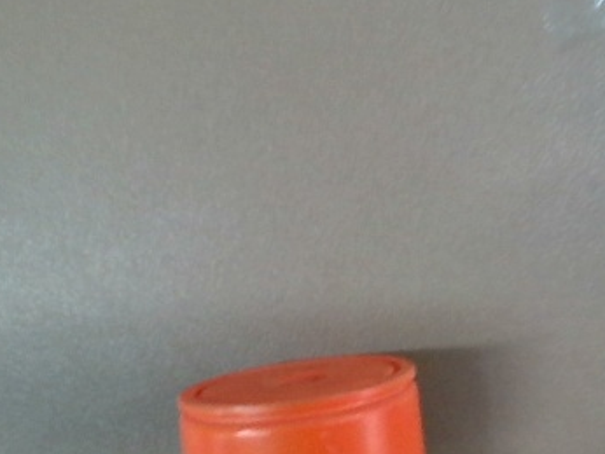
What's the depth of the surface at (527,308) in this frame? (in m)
roughly 0.144 meters
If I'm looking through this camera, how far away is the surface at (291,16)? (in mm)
roughly 158 millimeters
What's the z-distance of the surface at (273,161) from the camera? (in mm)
roughly 158 millimeters
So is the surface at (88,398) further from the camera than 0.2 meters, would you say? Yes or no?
no
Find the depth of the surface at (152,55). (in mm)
roughly 165 millimeters
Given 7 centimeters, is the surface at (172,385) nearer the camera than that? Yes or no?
no
